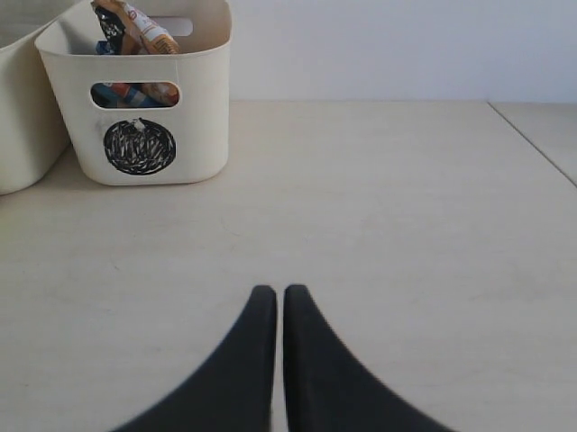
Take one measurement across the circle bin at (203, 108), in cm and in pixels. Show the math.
Physical span: about 15.8 cm
Edge pixels: (54, 93), (228, 93)
Span in pixels = 228 - 54 = 174 px
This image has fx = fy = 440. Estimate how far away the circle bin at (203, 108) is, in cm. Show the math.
Depth = focal length * physical span / span in pixels = 440 * 15.8 / 174 = 40.0 cm
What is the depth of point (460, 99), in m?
0.687
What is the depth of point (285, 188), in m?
0.479
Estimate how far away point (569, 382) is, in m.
0.300
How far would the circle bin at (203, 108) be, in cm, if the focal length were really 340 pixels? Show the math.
Depth = focal length * physical span / span in pixels = 340 * 15.8 / 174 = 30.9 cm
